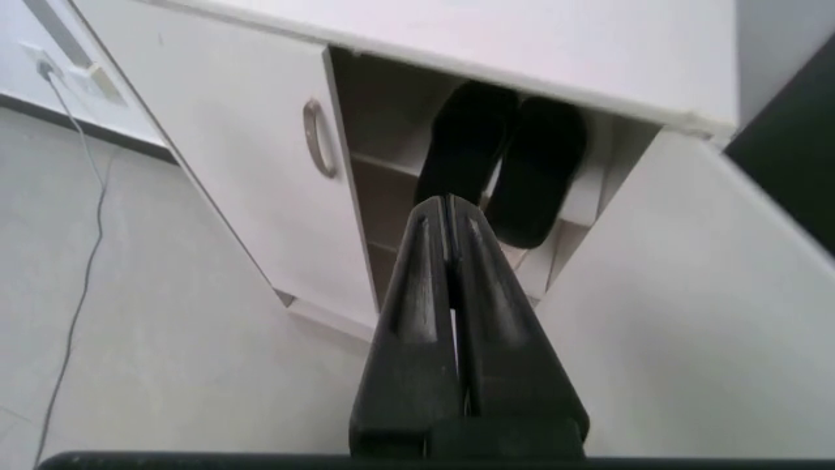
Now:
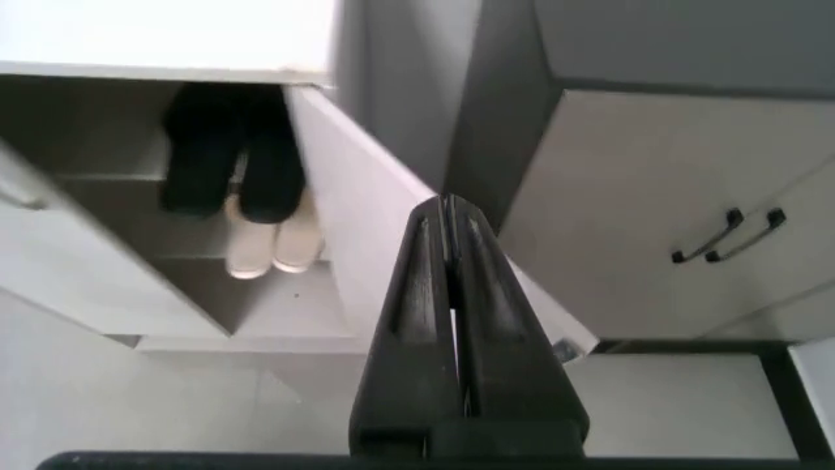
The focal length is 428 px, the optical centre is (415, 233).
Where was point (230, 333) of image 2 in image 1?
hidden
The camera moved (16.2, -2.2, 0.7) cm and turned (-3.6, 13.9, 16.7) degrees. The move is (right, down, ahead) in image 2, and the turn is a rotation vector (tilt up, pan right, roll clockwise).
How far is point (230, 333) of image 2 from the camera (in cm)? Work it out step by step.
In image 1: hidden, so can't triangulate
Depth ≈ 89.9 cm
